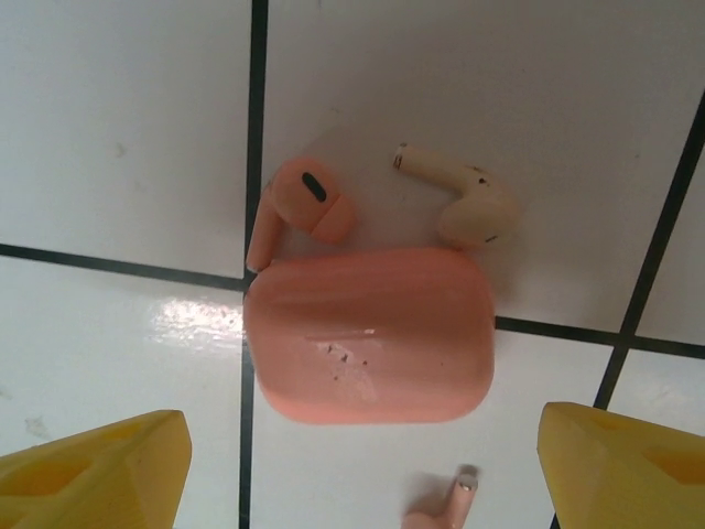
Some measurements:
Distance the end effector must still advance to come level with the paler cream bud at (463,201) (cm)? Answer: 2.6
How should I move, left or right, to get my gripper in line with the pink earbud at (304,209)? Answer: left
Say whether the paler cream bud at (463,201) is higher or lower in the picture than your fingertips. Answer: higher
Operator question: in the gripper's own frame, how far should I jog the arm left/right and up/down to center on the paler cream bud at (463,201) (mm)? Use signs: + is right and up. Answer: (23, 42)
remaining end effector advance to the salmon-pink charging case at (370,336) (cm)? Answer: 1.3
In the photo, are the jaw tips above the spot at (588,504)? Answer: yes
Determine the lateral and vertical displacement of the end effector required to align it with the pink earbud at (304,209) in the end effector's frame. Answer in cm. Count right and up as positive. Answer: (-1.3, 4.0)
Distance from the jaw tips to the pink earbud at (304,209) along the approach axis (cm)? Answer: 2.6
